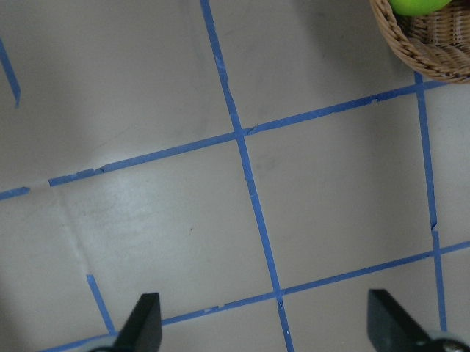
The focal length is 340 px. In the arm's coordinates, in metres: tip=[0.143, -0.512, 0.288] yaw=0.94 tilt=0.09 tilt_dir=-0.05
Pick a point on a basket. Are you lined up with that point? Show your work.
Basket: at (431, 43)
Where the gripper would land: (235, 179)
Error right in the image ≈ 0.237 m
Error up in the image ≈ 0.162 m
Image right, in the arm's axes = (cos(yaw), sin(yaw)) = (cos(0.94), sin(0.94)) = (0.590, 0.808)
Image up, in the arm's axes = (-sin(yaw), cos(yaw)) = (-0.808, 0.590)
Move = error right × image right + error up × image up = 0.237 × (0.590, 0.808) + 0.162 × (-0.808, 0.590) = (0.009, 0.287) m
New position = tip + move = (0.143, -0.512) + (0.009, 0.287) = (0.152, -0.225) m
Length of the move = √(0.009² + 0.287²) = 0.287 m
Lined up (within 0.02 m)? 0.287 ≥ 0.02, so no
